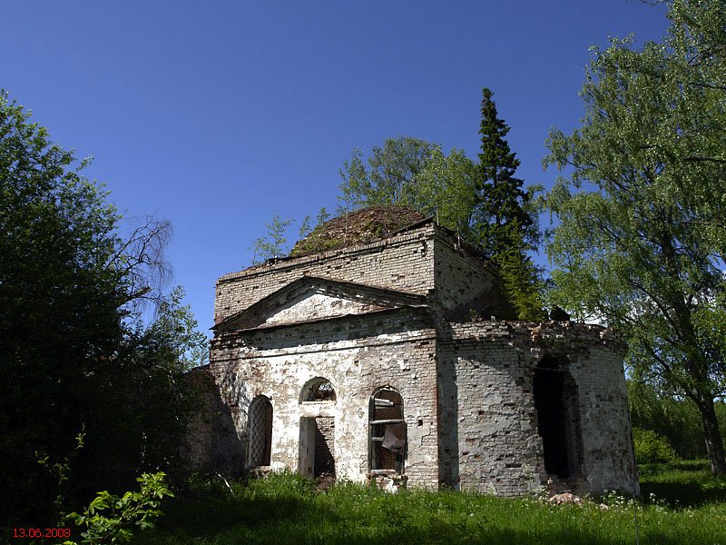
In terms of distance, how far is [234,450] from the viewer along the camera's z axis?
14.1 meters

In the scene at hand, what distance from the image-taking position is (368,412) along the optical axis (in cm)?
1238

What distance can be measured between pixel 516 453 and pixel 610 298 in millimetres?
10674

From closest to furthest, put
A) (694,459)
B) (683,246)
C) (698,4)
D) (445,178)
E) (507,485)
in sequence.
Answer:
(507,485) → (698,4) → (683,246) → (445,178) → (694,459)

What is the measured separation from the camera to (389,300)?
12672mm

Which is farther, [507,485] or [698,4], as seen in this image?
[698,4]

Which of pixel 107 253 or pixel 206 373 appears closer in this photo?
pixel 107 253

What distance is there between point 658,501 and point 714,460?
31.2ft

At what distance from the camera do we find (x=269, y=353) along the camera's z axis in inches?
565

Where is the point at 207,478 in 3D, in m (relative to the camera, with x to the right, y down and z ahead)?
(-3.97, 5.24, 13.62)

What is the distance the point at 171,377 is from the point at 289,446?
140 inches

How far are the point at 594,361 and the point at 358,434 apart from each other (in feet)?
18.5

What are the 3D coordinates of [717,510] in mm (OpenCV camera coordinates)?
(7796, 5241, 11750)

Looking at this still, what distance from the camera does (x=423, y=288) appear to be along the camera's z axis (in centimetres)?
1261

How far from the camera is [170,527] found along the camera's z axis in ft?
30.1

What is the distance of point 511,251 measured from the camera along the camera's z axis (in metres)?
16.2

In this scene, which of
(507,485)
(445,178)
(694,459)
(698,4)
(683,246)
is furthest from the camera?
(694,459)

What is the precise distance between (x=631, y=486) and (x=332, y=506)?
6.82m

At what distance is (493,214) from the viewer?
24219 mm

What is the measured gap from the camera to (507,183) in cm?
2400

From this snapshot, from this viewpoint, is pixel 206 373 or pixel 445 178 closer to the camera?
pixel 206 373

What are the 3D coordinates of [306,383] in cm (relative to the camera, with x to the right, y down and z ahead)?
(-144, 282, 1355)

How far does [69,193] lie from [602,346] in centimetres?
1231
